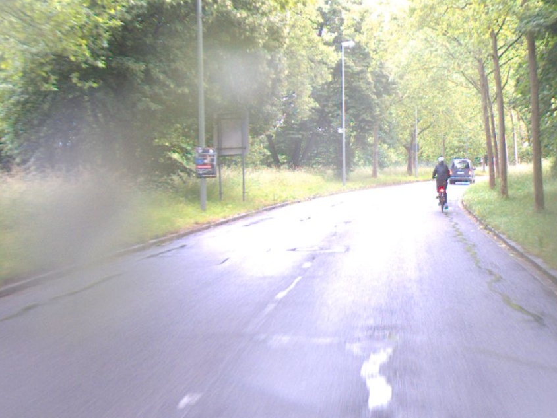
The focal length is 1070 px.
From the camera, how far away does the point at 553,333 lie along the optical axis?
986cm

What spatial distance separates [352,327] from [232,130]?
28817mm

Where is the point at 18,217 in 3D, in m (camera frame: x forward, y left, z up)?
(22.61, 5.26, -0.15)

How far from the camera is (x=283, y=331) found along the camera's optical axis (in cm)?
1034

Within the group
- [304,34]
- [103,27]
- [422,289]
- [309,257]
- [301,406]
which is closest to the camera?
[301,406]

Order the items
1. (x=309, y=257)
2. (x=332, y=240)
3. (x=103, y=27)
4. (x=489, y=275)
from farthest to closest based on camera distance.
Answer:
1. (x=103, y=27)
2. (x=332, y=240)
3. (x=309, y=257)
4. (x=489, y=275)

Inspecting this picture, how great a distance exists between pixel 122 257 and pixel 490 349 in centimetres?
1121

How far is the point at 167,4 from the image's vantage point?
35404 mm

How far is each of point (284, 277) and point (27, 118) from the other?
24.6 metres

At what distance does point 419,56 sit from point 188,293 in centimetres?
4625

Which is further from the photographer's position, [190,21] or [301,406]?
[190,21]

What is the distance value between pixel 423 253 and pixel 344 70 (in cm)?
4867

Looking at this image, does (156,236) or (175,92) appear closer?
(156,236)

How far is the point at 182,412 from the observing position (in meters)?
6.94

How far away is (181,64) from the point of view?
36.7m

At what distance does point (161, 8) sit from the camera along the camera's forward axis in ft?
118

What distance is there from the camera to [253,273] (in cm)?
1609

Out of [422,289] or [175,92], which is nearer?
[422,289]

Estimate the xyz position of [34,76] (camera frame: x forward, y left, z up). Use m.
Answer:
(35.82, 7.88, 4.11)

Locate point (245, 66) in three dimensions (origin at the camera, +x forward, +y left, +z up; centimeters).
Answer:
(3765, 113, 477)

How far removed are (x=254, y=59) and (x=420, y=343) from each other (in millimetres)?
29486

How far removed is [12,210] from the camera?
23915 millimetres

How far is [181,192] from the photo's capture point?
41.4m
